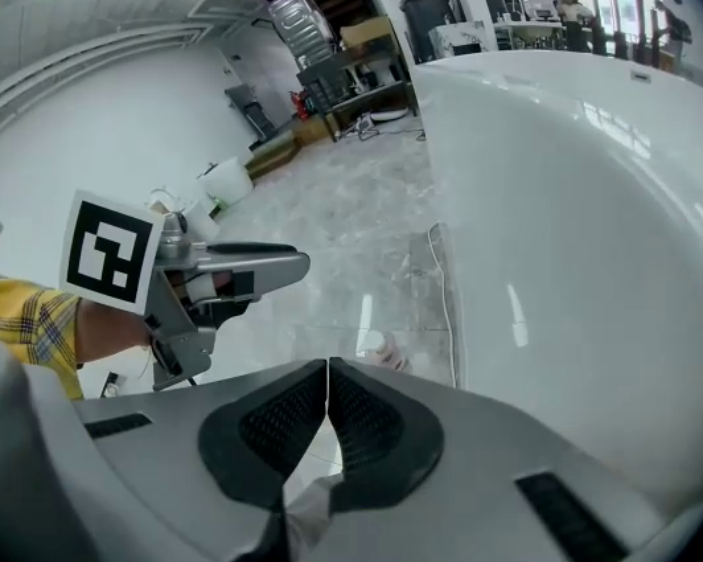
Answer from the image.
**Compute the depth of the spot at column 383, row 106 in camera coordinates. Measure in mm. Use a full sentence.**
In this image, the depth of the spot at column 383, row 106 is roughly 1791 millimeters.

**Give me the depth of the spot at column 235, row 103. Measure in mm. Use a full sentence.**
Relative to the camera, the spot at column 235, row 103 sits at a depth of 2053 millimeters.

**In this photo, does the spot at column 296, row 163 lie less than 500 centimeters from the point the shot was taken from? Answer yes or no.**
Yes

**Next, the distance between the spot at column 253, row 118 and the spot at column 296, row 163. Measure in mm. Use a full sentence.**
Taking depth into account, the spot at column 253, row 118 and the spot at column 296, row 163 are 1590 millimeters apart.

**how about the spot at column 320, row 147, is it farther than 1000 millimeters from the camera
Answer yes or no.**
Yes

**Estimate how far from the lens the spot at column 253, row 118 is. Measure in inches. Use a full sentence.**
The spot at column 253, row 118 is at a depth of 91.6 inches.

